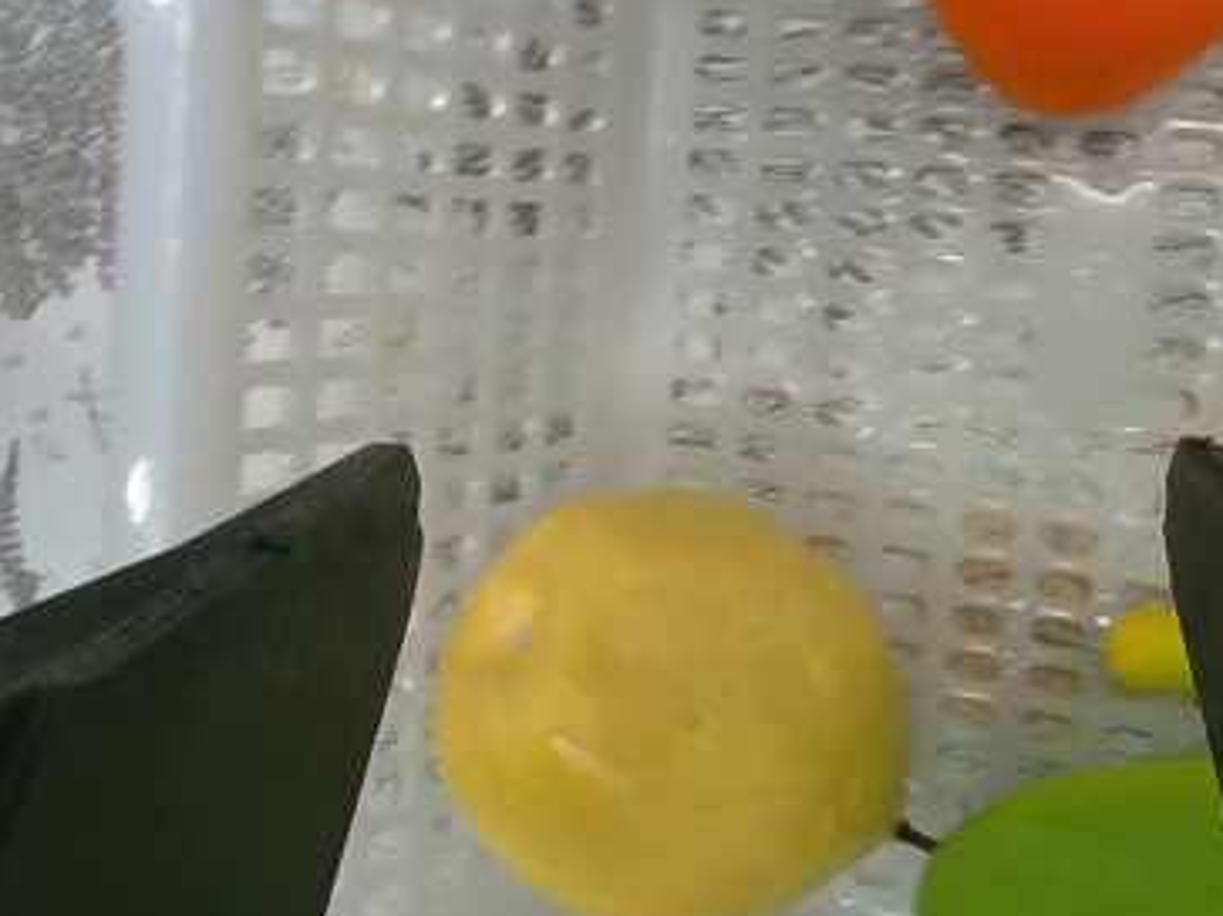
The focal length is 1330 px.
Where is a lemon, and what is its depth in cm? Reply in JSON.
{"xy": [672, 715], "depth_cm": 20.5}
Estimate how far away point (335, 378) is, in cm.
21.7
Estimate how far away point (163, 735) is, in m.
0.09
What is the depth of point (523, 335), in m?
0.26
